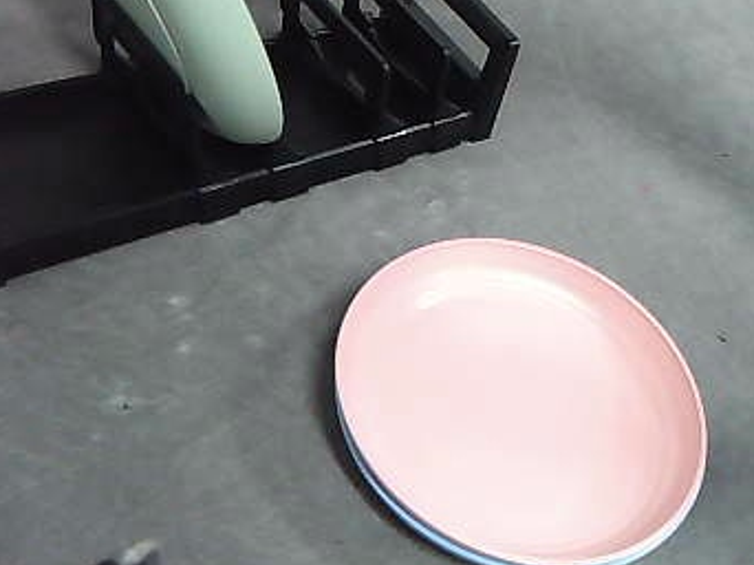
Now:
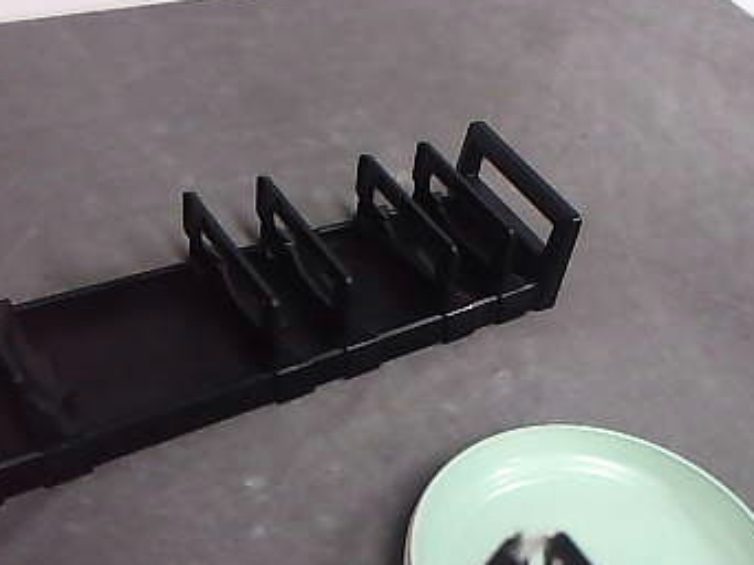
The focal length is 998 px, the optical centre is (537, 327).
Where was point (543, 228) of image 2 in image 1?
[479, 52]
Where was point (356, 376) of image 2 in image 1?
[283, 199]
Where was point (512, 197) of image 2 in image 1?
[447, 18]
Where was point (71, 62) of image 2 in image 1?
out of view
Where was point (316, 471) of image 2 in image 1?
[243, 291]
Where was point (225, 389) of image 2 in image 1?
[145, 205]
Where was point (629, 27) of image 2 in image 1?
out of view
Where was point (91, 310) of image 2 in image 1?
out of view
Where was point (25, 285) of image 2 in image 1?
out of view
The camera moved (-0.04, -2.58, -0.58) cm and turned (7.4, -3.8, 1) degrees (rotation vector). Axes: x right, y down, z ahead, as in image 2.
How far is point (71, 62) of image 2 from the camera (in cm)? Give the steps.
Same point in image 1: out of view, so can't triangulate
Depth by eye ≈ 77.3 cm
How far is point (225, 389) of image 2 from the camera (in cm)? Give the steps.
Same point in image 1: (145, 205)
Lens distortion: small
Without the rotation = (145, 205) rotated by (-7.4, 3.8, -1) degrees = (221, 342)
Shift in y = 342 - 389 = -47 px
Pixels from centre = 342 - 327 = 15 px
Depth = (focal length * move down - pixels from centre * move ahead) / shift = (998 * (-2.58) - 15 * (-0.58)) / (-47) = (-2574.84 - (-8.7)) / (-47) = -2566.14 / (-47) = 54.6 cm
